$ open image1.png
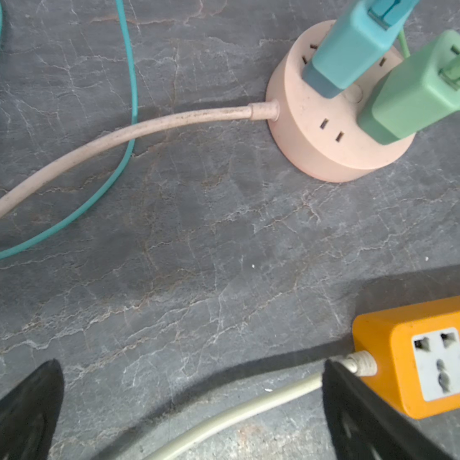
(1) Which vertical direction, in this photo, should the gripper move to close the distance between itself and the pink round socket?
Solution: Up.
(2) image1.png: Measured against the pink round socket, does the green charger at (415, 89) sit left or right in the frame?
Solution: Right.
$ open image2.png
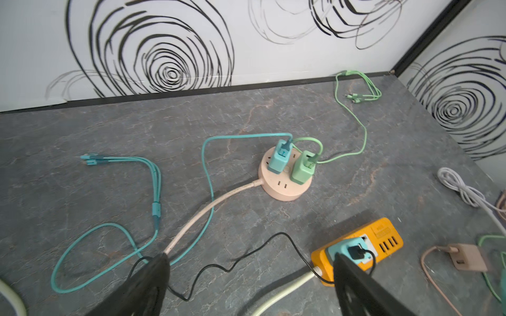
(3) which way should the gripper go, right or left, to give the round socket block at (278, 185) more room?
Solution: Left.
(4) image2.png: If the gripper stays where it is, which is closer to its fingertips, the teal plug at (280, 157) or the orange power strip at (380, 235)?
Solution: The teal plug.
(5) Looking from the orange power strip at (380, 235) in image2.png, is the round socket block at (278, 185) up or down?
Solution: Up.
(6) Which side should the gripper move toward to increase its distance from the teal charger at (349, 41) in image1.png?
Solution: Left.
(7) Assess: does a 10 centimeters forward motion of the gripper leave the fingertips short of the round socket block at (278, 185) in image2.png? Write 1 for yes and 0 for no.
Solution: 1
